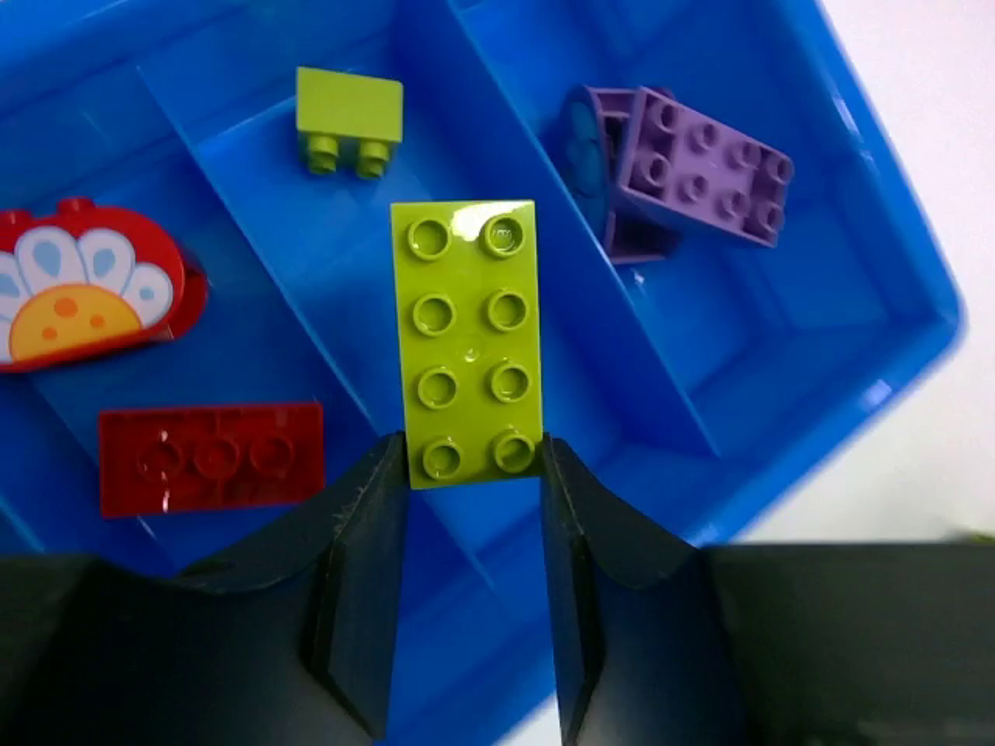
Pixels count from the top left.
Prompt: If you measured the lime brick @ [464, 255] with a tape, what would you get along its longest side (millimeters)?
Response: 60 mm

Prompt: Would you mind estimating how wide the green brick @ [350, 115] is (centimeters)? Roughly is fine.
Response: 3 cm

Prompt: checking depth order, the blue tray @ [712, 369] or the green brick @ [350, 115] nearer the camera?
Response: the green brick

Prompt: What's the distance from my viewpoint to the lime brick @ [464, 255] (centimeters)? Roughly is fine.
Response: 13 cm

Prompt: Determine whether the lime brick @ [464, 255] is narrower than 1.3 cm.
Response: no

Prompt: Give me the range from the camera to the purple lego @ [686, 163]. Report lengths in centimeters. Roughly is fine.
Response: 18 cm

